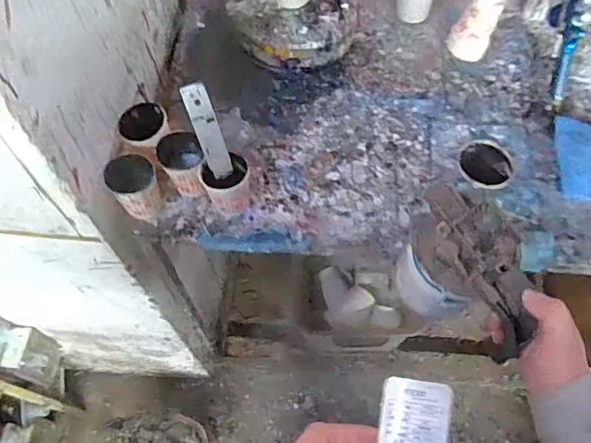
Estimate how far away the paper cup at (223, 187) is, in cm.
72.3
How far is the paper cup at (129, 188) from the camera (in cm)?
71.3
